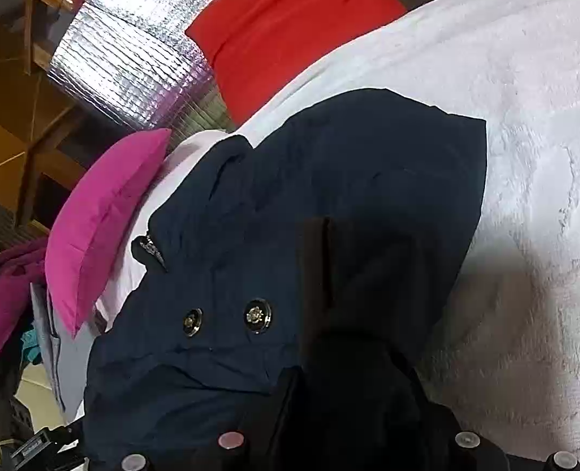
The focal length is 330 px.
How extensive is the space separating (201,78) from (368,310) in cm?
87.1

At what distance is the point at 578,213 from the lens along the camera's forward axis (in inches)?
3.40

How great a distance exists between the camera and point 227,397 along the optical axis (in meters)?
0.15

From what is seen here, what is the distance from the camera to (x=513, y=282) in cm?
9.5

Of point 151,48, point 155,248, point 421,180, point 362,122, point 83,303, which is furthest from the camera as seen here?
point 151,48

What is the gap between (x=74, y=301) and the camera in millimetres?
487

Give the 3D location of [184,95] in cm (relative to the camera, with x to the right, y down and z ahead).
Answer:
(-29.9, -39.3, 83.8)

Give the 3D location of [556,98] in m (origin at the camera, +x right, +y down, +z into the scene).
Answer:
(0.128, -0.078, 0.119)

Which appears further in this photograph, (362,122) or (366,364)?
(362,122)

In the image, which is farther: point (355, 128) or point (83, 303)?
point (83, 303)

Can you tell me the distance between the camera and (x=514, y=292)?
0.09 metres

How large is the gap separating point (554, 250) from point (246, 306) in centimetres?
13.5

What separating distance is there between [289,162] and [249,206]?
0.135ft

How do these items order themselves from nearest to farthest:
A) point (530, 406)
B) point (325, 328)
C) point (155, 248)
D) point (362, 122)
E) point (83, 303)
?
point (530, 406) < point (325, 328) < point (362, 122) < point (155, 248) < point (83, 303)

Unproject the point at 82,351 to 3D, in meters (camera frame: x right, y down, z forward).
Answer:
(-0.466, 0.226, 0.599)

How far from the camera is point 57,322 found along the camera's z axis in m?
0.65

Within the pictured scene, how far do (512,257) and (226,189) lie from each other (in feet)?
0.71

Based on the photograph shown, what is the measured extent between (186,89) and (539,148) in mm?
892

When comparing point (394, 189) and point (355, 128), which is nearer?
point (394, 189)

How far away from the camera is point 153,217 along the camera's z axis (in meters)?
0.31

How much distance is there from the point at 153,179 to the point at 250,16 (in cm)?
36.9

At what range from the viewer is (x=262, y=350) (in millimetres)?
142

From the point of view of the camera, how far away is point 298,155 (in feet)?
0.68
